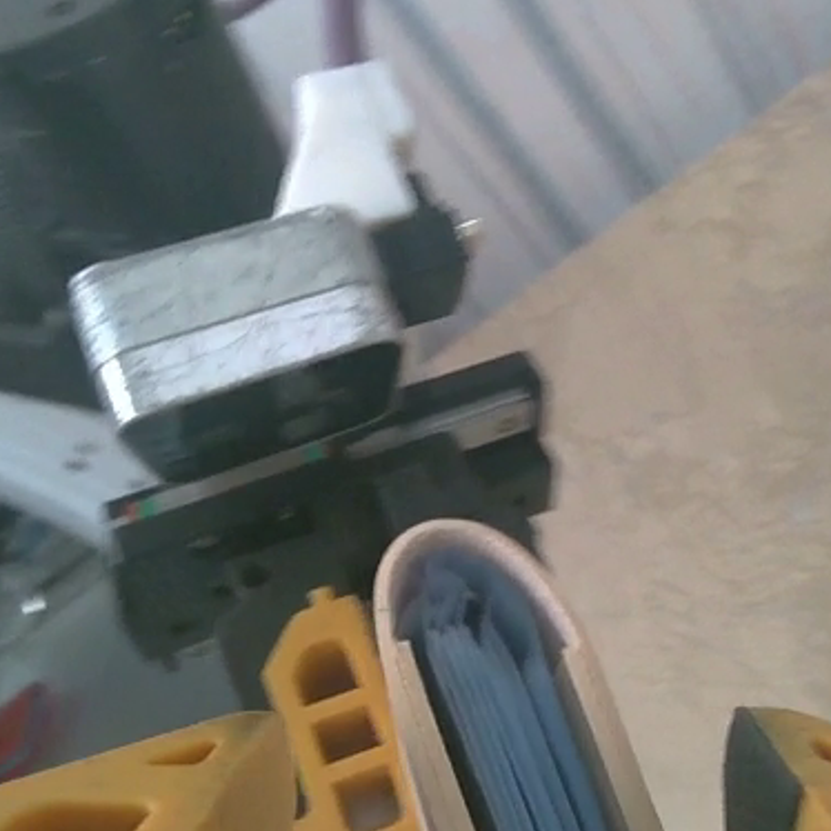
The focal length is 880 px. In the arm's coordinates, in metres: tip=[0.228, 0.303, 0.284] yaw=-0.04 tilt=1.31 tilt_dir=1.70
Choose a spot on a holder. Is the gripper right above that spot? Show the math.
Holder: pixel (447, 574)
Going straight down, the gripper lands at: (514, 750)
Offset right in the image ≈ -0.005 m
Offset up in the image ≈ 0.021 m
Image right, in the arm's axes = (cos(yaw), sin(yaw)) = (cos(-0.04), sin(-0.04)) = (0.999, -0.040)
Image up, in the arm's axes = (-sin(yaw), cos(yaw)) = (0.040, 0.999)
Move = offset right * image right + offset up * image up = -0.005 * (0.999, -0.040) + 0.021 * (0.040, 0.999) = (-0.004, 0.021) m
Goal = tip + move = (0.228, 0.303) + (-0.004, 0.021) = (0.224, 0.324) m
Distance to move = sqrt((-0.004)^2 + 0.021^2) = 0.021 m
Lined up (within 0.02 m)? 0.021 >= 0.02, so no
